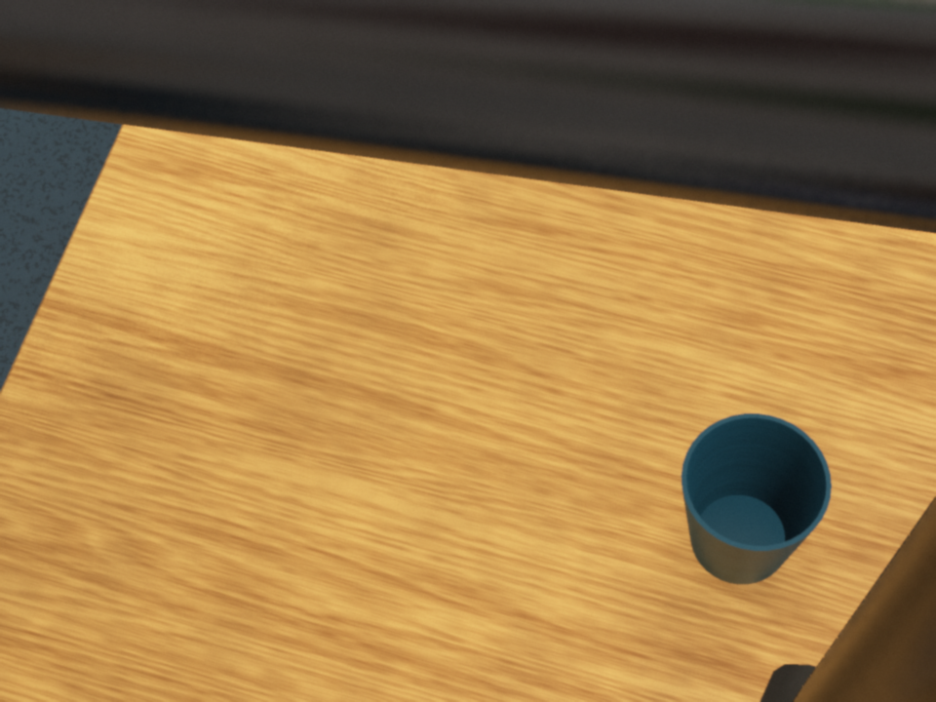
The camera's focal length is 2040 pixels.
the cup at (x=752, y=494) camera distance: 1.3m
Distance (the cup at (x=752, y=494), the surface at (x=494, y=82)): 0.8m
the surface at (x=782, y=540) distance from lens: 1.3m
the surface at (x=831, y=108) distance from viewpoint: 0.5m
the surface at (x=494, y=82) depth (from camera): 0.6m
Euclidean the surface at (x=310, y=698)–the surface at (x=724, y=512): 0.3m
